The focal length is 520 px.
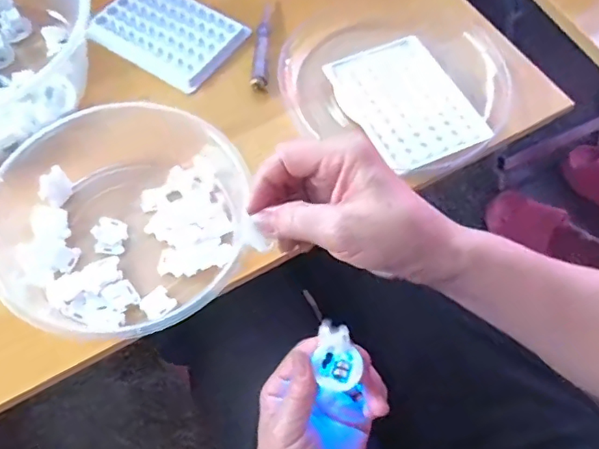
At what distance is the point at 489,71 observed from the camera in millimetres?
482

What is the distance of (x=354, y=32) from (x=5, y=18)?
32.5 centimetres

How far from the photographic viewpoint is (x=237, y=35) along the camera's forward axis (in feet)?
1.662

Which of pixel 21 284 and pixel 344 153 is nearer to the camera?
pixel 344 153

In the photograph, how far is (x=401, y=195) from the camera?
0.986 feet

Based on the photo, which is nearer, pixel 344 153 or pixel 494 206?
pixel 344 153

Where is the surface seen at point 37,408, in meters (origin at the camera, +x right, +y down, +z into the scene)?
(-0.421, 0.295, 0.807)

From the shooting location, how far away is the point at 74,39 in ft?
1.525

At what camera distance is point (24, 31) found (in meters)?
0.498

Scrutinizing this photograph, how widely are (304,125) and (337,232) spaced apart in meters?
0.185

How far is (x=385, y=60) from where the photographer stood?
0.494 metres

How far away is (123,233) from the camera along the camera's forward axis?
15.85 inches

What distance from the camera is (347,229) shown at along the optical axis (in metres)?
0.289

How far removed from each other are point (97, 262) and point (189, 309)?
0.098 metres

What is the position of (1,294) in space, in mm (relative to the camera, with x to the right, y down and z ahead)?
(-194, 45, 333)

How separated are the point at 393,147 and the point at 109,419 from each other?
2.213ft

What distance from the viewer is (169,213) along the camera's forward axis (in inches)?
16.23

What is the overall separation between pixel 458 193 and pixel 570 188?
0.817 feet

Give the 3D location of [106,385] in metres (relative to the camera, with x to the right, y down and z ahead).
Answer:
(-0.323, 0.269, 0.847)

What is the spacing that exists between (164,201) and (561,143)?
38.73 inches

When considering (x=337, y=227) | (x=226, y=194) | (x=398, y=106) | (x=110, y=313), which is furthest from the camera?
(x=398, y=106)

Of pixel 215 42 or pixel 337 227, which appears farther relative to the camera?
pixel 215 42

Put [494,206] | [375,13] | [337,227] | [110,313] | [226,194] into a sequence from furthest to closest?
1. [494,206]
2. [375,13]
3. [226,194]
4. [110,313]
5. [337,227]
